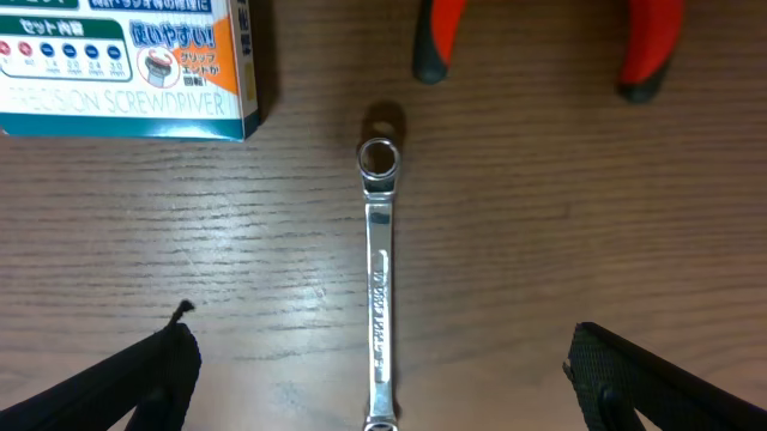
In a list sorted by increasing x-coordinate, would an object exactly at the image centre come before or after the box at (124, 67)?
(A) after (B) before
A
Laying a cloth over one half of the frame, left or right, which half leaves the part of the box at (124, 67) covered?
(A) right (B) left
B
